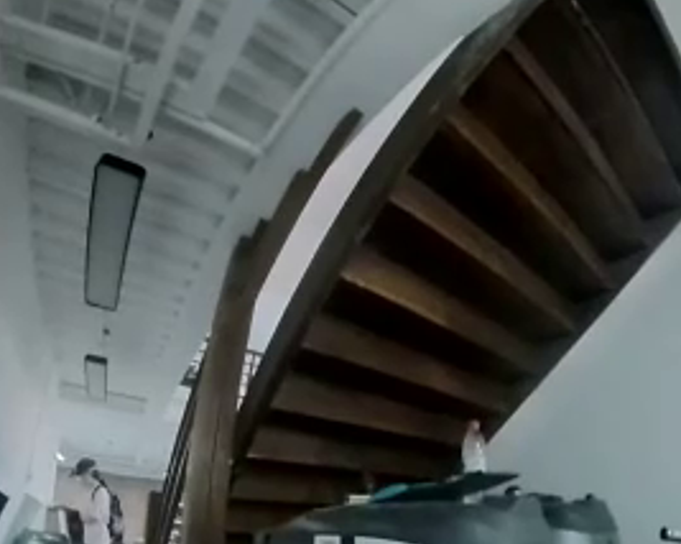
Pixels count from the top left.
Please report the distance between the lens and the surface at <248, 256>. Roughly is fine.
Depth: 78 in.
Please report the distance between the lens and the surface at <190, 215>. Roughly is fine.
Depth: 92 in.
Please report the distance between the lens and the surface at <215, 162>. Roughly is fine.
Depth: 81 in.
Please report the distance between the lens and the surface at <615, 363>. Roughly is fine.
Depth: 57 in.
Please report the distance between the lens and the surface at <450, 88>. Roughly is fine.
Depth: 44 in.
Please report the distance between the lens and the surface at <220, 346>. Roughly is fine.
Depth: 67 in.
